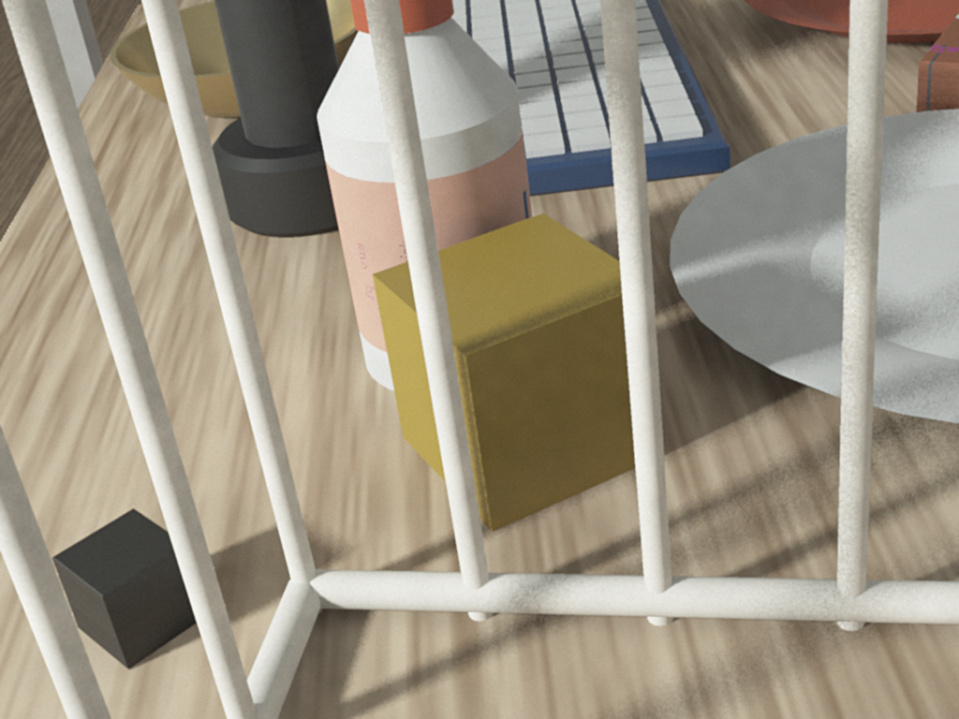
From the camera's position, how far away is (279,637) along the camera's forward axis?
1.080ft

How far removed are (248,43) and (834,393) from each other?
0.270 m

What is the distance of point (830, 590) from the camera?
320 millimetres

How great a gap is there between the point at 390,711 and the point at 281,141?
28.6 centimetres

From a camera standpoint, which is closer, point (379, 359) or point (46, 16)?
point (46, 16)

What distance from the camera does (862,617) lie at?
31.8 centimetres

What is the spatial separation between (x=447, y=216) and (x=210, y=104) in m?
0.291

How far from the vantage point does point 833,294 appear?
450mm

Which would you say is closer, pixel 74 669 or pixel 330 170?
pixel 74 669

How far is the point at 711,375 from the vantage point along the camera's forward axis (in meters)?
0.425

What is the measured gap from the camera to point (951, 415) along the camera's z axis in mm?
368

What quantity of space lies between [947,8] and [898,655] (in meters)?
0.456

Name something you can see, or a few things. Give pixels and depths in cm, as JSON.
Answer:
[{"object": "block", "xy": [521, 365], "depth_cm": 35.2}]

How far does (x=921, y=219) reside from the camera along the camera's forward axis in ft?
1.599

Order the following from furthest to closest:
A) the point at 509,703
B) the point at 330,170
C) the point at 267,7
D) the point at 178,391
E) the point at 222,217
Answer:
the point at 267,7 > the point at 178,391 > the point at 330,170 > the point at 509,703 > the point at 222,217

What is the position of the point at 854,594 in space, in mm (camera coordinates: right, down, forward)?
(89, 56, 317)

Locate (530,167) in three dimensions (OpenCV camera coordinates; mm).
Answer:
(21, -79, 547)

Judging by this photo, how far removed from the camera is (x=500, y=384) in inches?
13.82
